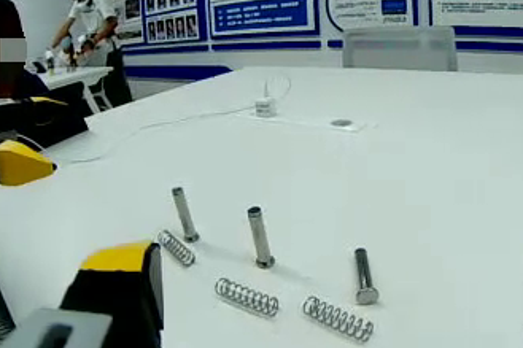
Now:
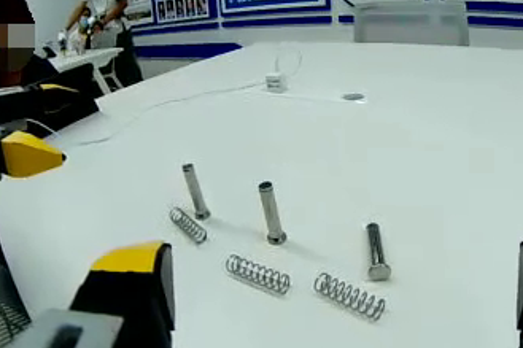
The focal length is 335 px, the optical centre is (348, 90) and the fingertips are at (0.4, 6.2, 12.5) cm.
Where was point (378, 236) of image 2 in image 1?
[366, 261]
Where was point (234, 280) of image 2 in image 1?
[223, 303]
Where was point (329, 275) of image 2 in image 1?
[318, 299]
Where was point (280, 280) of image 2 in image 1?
[269, 303]
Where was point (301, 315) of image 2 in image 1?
[290, 337]
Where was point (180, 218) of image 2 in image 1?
[168, 241]
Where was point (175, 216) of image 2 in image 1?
[163, 239]
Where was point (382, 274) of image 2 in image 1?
[370, 297]
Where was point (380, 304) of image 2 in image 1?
[368, 327]
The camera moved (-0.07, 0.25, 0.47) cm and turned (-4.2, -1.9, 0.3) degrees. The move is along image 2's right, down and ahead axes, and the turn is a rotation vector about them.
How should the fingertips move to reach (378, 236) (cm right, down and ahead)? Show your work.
Same point in image 1: (366, 261)
Lens distortion: too large to triangulate
Depth ≈ 25.1 cm
Right of the camera ≈ 2.5 cm
Down from the camera ≈ 11.8 cm
From the fingertips = (right, down, depth) - fingertips = (2.5, 11.8, 25.1) - (0.4, 6.2, 12.5) = (2.1, 5.6, 12.6) cm
If I closed now, would that point be between the fingertips? no
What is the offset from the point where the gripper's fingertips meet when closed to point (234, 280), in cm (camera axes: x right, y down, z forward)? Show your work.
Same point in image 1: (223, 303)
Lens distortion: too large to triangulate
Depth ≈ 22.0 cm
Right of the camera ≈ -8.9 cm
Down from the camera ≈ 14.9 cm
From the fingertips = (right, down, depth) - fingertips = (-8.9, 14.9, 22.0) - (0.4, 6.2, 12.5) = (-9.3, 8.7, 9.5) cm
If I closed now, would that point be between the fingertips? no
